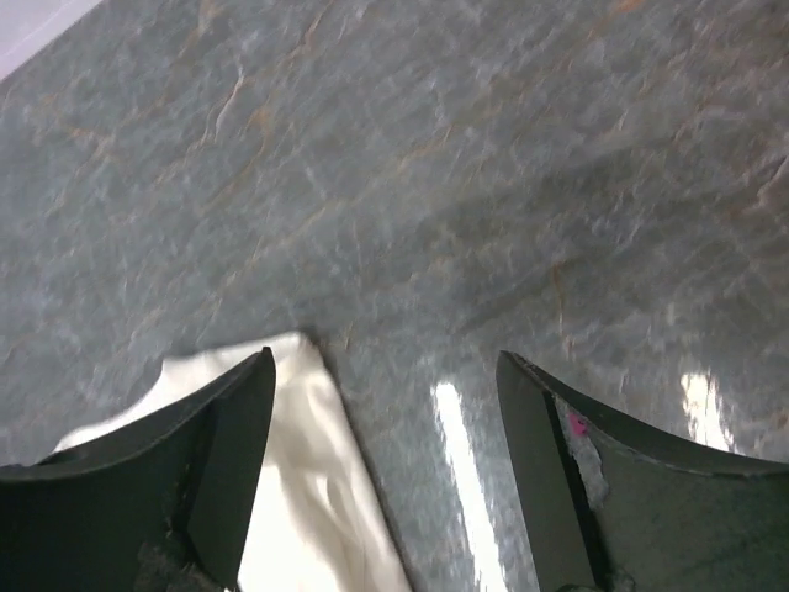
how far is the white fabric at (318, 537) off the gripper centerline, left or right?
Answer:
My estimate is 3.2 centimeters to the left.
